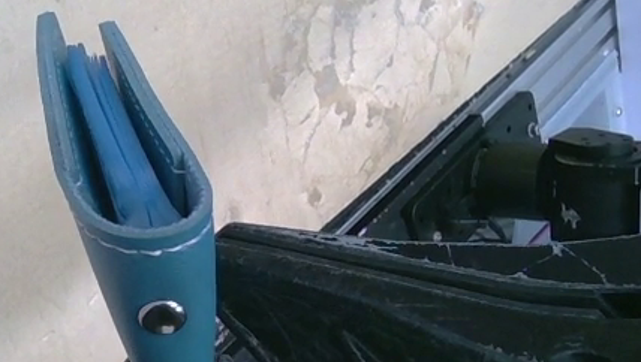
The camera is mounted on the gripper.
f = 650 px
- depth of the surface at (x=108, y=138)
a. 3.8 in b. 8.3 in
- a
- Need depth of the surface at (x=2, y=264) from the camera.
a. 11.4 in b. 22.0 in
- a
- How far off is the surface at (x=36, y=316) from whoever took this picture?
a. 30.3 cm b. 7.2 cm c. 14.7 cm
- a
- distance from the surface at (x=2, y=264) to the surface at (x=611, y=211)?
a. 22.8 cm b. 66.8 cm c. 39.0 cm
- c
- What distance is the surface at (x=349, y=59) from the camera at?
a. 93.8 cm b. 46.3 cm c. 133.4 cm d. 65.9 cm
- b
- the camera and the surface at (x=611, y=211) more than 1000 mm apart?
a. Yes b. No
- b
